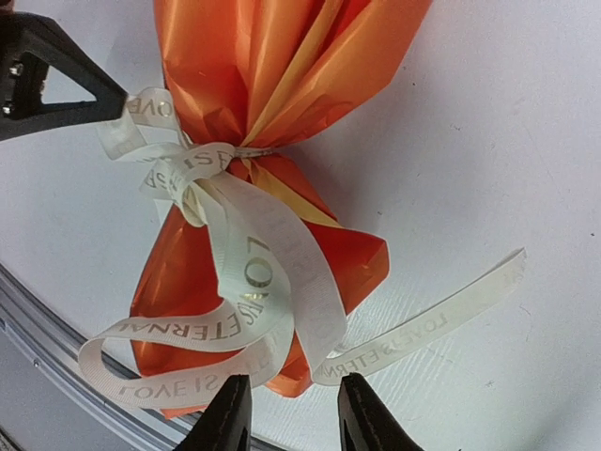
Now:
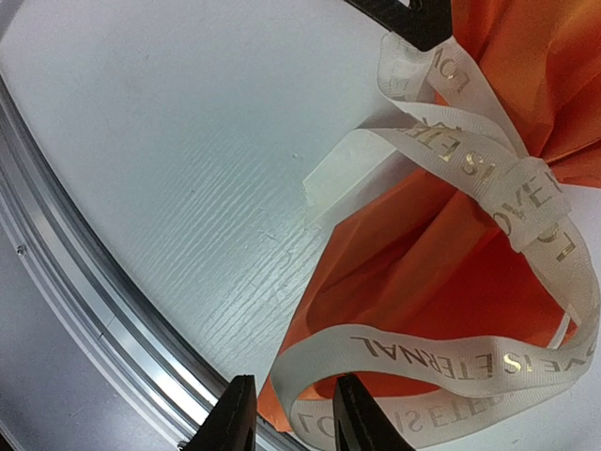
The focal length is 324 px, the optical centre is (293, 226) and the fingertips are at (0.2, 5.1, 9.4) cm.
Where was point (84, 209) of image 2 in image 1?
[64, 317]
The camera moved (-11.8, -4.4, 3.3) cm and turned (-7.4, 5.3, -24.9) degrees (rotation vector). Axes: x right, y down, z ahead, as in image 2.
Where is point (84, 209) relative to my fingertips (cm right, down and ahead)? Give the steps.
Match in image 1: (64, 317)
Lens distortion: too large to triangulate
Depth by eye ≈ 23.8 cm
Right of the camera ≈ -18.0 cm
Down from the camera ≈ -1.4 cm
Offset = (right, down, depth) − fingertips = (-18.0, -1.4, 23.8) − (0.2, 5.1, 9.4) = (-18.2, -6.5, 14.4) cm
Between the fingers? no
